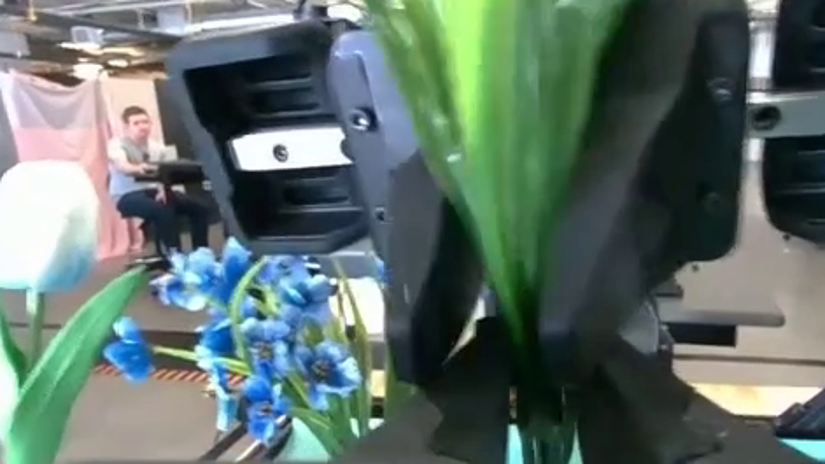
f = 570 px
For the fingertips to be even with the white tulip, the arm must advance 8.6 centimetres.
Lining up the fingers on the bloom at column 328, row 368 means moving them 8.5 centimetres to the left and 8.9 centimetres down.
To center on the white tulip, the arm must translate left.
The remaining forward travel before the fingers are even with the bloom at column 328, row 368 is 13.3 centimetres.
